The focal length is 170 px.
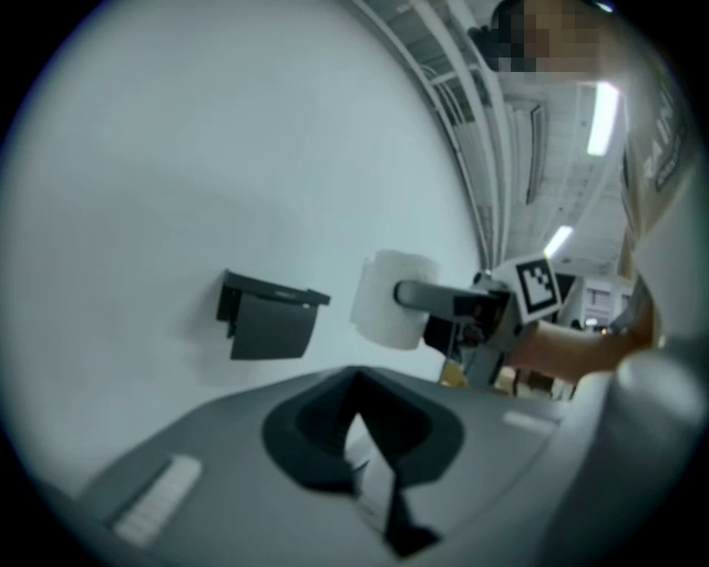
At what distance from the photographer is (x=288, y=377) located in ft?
1.176

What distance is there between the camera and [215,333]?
0.243m

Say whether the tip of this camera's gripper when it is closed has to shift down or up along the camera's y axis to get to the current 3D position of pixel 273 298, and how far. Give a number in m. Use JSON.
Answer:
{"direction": "up", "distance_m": 0.031}

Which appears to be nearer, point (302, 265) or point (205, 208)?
point (205, 208)

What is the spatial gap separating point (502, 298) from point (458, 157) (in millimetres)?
1714

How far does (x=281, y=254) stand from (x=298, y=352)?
19.4 centimetres

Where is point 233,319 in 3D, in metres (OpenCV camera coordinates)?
(-0.184, 0.056, 0.218)

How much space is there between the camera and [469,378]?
147 mm

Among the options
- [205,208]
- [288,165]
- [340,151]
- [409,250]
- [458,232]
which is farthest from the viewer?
[458,232]

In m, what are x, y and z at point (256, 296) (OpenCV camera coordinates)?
(-0.135, 0.019, 0.210)

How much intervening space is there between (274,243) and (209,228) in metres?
0.119

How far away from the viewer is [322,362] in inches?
16.93

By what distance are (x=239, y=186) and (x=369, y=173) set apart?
0.376 m

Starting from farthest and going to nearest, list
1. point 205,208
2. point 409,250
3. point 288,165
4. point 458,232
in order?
point 458,232 → point 409,250 → point 288,165 → point 205,208

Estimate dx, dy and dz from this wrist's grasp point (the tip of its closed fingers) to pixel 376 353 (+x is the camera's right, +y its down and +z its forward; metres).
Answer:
(0.073, 0.221, 0.503)

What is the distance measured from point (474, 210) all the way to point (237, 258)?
2473mm

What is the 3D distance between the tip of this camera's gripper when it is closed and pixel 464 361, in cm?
12.9

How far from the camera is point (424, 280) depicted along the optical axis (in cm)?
16.8

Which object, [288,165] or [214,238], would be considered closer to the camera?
[214,238]

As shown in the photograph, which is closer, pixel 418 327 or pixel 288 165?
pixel 418 327

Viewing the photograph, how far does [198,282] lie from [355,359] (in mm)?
477

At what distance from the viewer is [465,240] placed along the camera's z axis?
1.664m

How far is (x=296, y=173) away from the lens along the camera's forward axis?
31.0 centimetres

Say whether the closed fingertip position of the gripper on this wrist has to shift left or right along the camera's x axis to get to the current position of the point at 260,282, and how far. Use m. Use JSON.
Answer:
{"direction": "left", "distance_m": 0.136}

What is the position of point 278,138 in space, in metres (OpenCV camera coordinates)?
(-0.158, -0.299, 0.265)

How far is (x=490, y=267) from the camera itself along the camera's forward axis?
137.07 inches

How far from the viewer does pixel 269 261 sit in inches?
11.96
